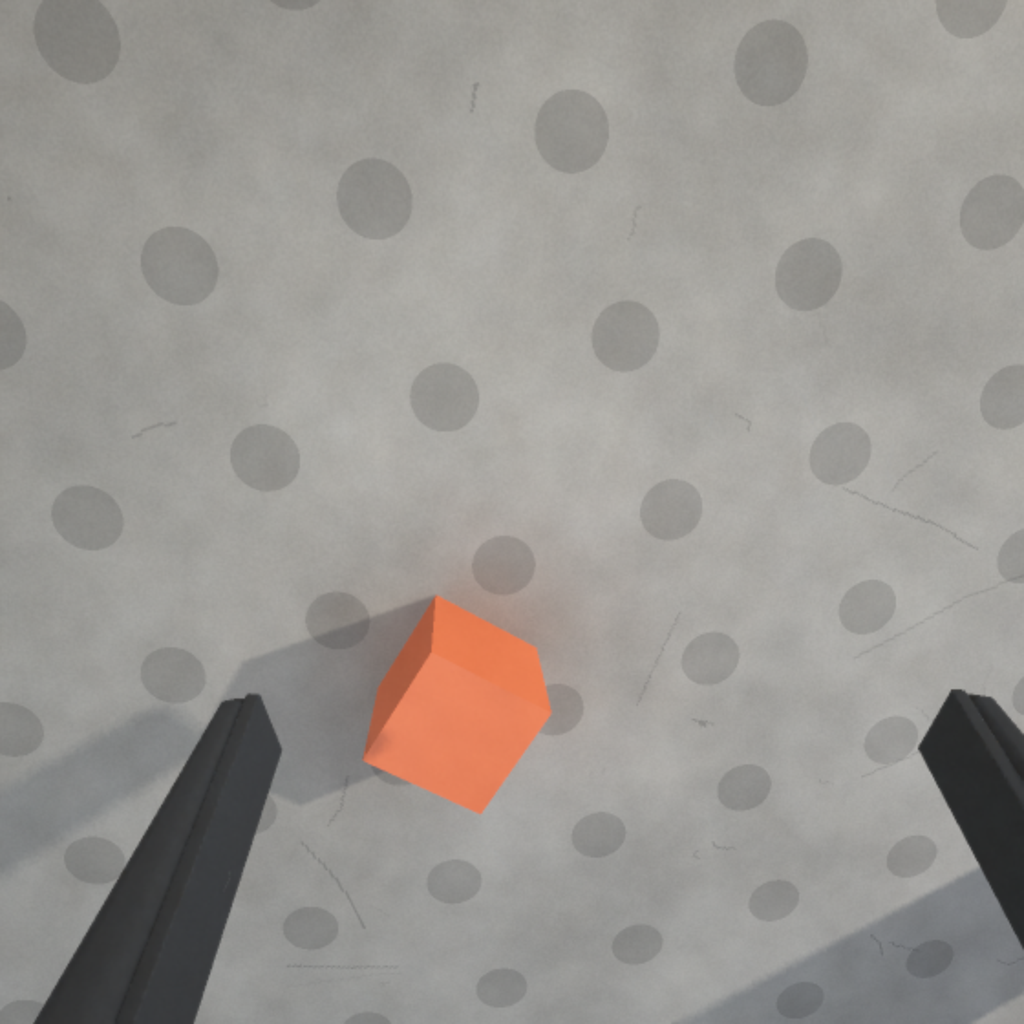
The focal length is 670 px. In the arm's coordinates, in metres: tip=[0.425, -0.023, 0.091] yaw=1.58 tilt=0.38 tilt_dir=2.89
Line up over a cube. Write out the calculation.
Cube: pixel (458, 706)
Going straight down, the gripper lands at: (535, 539)
Offset right in the image ≈ -0.023 m
Offset up in the image ≈ -0.031 m
Image right, in the arm's axes = (cos(yaw), sin(yaw)) = (cos(1.58), sin(1.58)) = (-0.009, 1.000)
Image up, in the arm's axes = (-sin(yaw), cos(yaw)) = (-1.000, -0.009)
Move = offset right × image right + offset up × image up = -0.023 × (-0.009, 1.000) + (-0.031) × (-1.000, -0.009) = (0.031, -0.023) m
Goal = tip + move = (0.425, -0.023) + (0.031, -0.023) = (0.456, -0.046) m
Distance to move = √(0.031² + (-0.023)²) = 0.039 m
Lined up to begin with (within 0.02 m)? 0.039 ≥ 0.02, so no
